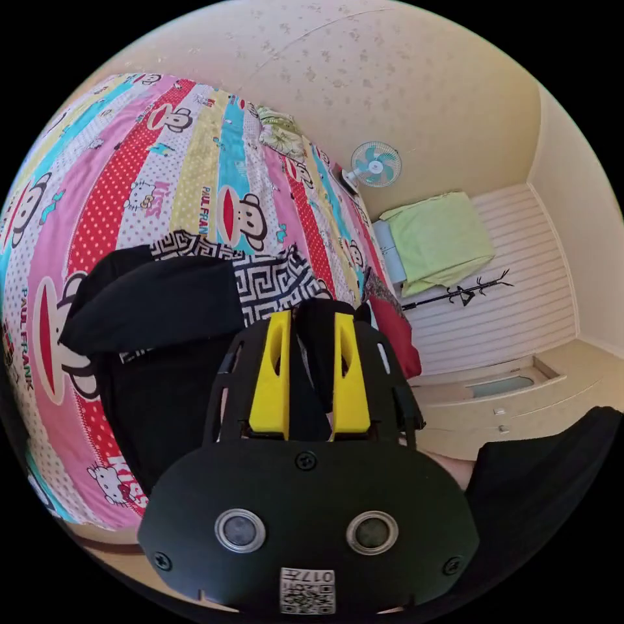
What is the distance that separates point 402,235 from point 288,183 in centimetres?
166.3

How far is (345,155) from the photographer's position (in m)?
1.06

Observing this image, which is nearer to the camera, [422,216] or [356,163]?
[356,163]

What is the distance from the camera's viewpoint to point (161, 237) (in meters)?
0.27

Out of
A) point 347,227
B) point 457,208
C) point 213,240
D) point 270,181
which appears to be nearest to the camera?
point 213,240

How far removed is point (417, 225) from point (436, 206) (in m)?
0.37

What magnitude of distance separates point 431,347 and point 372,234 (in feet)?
5.80

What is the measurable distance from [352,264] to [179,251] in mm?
739

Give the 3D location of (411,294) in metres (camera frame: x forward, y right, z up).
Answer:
(2.039, 1.163, 0.299)

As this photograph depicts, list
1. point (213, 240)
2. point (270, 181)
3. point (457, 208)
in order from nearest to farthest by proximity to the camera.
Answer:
point (213, 240), point (270, 181), point (457, 208)

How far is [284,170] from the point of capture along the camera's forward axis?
2.112 ft

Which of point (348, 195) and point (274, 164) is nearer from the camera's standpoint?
point (274, 164)

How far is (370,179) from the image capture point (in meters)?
1.08

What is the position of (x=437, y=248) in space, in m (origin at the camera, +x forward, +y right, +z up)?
(1.672, 1.342, 0.772)

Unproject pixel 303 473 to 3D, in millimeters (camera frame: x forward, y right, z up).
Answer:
(43, -3, -46)

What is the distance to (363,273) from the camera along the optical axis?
93.4 centimetres

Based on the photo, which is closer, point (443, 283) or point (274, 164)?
point (274, 164)

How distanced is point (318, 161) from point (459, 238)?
1.71 meters

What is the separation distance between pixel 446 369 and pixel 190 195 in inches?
113.16

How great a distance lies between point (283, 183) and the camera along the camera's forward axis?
2.027ft

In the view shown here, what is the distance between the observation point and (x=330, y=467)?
0.04m

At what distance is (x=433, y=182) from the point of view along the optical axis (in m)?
1.37

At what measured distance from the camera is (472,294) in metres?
1.67
